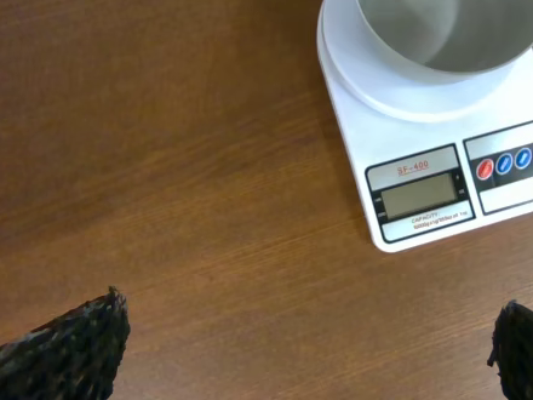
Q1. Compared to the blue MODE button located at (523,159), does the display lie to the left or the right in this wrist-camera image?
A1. Left.

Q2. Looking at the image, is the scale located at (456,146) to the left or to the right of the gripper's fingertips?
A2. Right.

